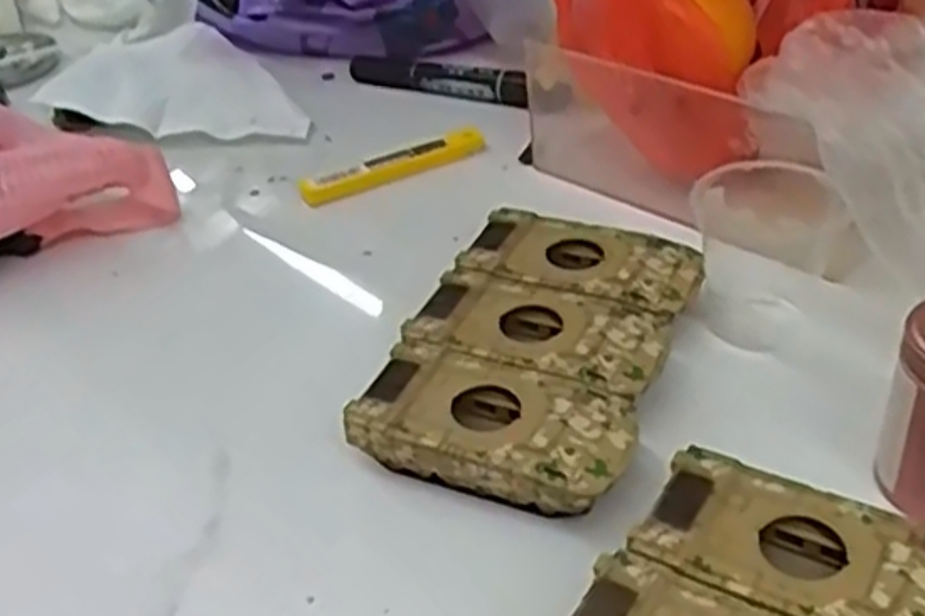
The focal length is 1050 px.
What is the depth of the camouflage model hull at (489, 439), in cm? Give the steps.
Edges: (359, 397), (623, 473)
True size: about 9.7 cm
Apparent size = sqrt((623 - 359)^2 + (473 - 397)^2) = 275 px
Distance from the camera = focal length * true size / apparent size = 1050 * 9.7 / 275 = 37.0 cm
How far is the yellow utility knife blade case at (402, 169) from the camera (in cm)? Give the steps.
Edges: (300, 196), (483, 137)
True size: about 10.2 cm
Apparent size = sqrt((483 - 300)^2 + (196 - 137)^2) = 192 px
Distance from the camera = focal length * true size / apparent size = 1050 * 10.2 / 192 = 55.8 cm
